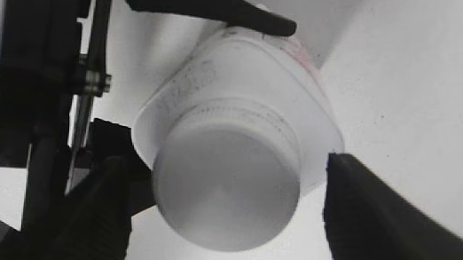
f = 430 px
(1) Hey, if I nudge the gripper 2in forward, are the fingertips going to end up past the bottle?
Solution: Yes
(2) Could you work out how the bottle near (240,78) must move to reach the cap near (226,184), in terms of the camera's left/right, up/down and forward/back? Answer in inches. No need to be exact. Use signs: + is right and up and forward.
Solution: (0, -1, -1)
